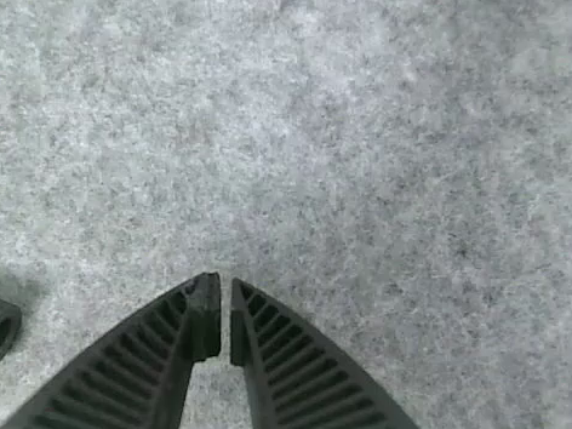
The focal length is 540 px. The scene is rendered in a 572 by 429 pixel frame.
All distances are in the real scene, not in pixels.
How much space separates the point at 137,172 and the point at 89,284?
32mm

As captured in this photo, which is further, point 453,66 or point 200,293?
point 453,66

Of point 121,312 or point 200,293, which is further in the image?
point 121,312

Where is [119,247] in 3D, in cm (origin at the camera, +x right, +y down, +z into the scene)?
(-4.4, 0.9, 14.3)

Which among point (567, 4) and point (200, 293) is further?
point (567, 4)

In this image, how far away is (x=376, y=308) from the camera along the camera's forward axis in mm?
143

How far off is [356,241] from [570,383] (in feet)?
0.21

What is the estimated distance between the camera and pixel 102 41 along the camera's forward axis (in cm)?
14.9

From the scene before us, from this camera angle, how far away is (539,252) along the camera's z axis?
0.478 feet

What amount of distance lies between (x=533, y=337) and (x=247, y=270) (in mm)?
74

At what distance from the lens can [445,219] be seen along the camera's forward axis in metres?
0.15

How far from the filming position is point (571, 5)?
0.504 ft

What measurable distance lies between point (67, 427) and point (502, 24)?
14.4 centimetres

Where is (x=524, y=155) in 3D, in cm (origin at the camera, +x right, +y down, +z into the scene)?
(6.3, -1.6, 14.9)

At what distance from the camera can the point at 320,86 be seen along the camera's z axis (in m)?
0.15

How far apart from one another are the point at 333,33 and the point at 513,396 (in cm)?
10.6

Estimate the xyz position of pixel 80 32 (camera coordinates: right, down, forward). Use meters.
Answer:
(-0.057, -0.051, 0.150)

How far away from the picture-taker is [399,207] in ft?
0.48

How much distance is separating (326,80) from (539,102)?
0.06 meters

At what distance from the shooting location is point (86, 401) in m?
0.09

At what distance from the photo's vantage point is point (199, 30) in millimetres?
150
